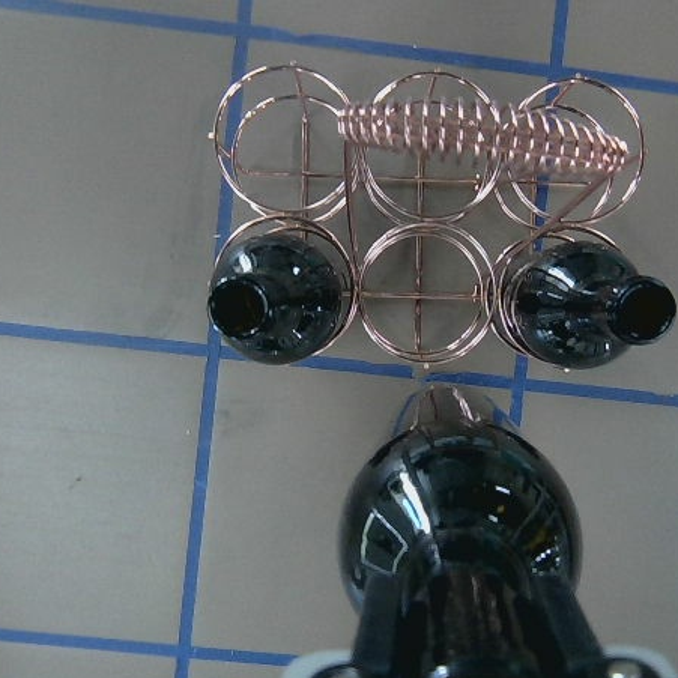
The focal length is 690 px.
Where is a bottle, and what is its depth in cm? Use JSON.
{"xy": [275, 304], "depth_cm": 28.5}
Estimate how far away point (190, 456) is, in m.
0.537
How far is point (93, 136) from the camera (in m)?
0.515
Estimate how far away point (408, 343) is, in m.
0.536
